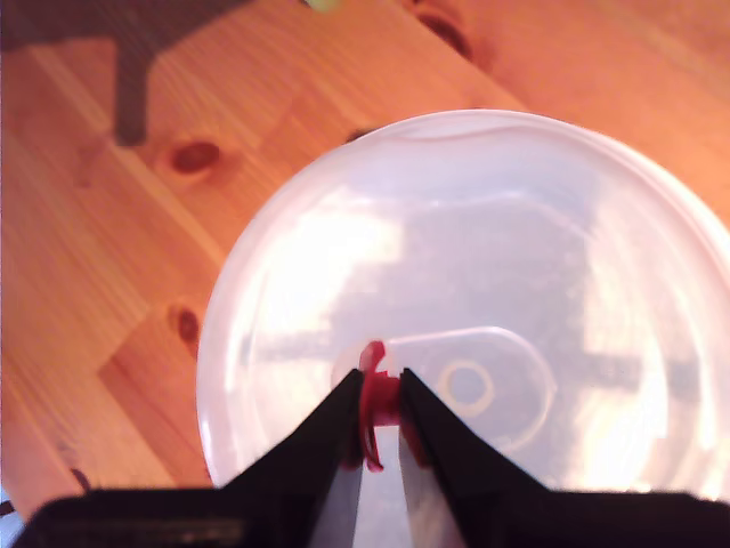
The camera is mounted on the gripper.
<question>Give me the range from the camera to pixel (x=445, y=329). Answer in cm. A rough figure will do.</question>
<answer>21</answer>
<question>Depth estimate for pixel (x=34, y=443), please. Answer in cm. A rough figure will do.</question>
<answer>28</answer>
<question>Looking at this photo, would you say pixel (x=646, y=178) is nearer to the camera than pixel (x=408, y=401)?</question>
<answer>no</answer>
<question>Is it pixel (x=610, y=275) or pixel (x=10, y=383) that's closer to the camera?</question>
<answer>pixel (x=610, y=275)</answer>
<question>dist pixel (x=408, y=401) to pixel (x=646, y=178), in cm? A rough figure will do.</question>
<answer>13</answer>
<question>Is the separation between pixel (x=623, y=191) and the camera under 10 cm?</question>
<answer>no</answer>
